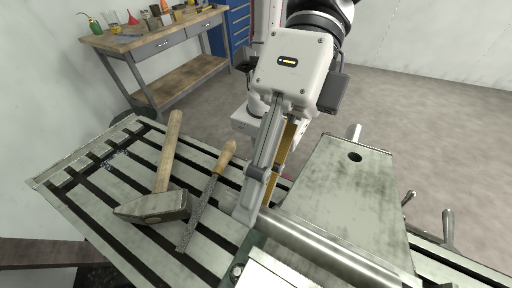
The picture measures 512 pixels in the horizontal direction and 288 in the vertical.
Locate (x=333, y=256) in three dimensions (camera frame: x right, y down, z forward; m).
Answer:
(0.074, 0.108, 0.178)

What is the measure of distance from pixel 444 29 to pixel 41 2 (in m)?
4.051

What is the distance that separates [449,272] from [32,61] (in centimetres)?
224.3

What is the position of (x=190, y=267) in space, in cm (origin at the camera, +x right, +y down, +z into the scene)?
(-12.6, 23.7, 35.6)

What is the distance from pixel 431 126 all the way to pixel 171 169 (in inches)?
101.02

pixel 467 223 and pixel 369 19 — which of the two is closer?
pixel 467 223

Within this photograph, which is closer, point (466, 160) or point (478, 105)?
point (466, 160)

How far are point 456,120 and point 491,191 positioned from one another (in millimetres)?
900

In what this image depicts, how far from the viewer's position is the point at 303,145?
6.108 feet

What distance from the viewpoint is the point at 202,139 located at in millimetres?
1980

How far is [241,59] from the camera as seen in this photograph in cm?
23.5

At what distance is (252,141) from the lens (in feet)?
3.251

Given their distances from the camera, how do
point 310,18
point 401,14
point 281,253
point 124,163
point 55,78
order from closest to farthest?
point 310,18 → point 281,253 → point 124,163 → point 55,78 → point 401,14

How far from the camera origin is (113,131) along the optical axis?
60.7 cm

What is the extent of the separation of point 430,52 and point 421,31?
312 millimetres

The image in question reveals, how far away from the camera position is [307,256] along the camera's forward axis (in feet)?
0.609

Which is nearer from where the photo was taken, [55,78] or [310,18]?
[310,18]

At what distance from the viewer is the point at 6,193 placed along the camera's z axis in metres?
0.900

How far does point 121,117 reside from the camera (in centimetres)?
163.2

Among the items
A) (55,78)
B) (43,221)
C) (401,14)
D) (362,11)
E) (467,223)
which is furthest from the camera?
(362,11)

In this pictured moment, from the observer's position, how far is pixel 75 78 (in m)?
1.682

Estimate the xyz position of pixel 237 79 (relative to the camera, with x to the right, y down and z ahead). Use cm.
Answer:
(-28.1, -97.9, 281.7)

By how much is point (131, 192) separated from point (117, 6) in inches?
91.22
